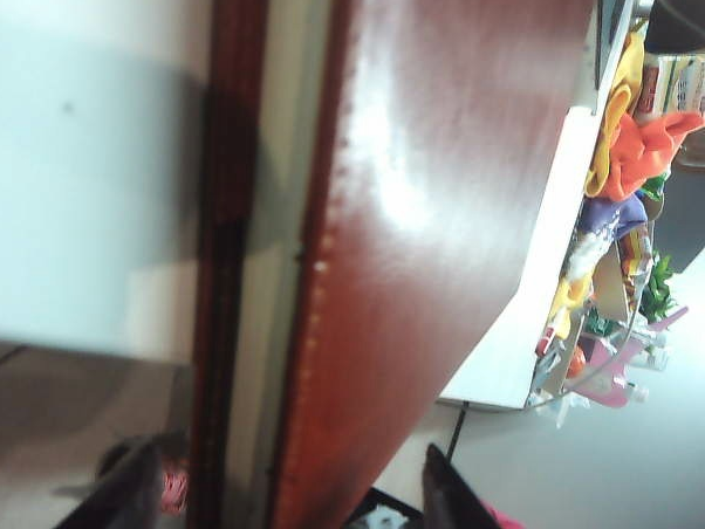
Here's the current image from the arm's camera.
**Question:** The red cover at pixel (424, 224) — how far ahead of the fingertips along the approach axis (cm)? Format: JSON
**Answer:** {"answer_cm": 2.7}

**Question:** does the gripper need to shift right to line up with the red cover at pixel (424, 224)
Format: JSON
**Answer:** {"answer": true}

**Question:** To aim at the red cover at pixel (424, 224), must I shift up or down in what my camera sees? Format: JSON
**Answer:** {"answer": "up"}

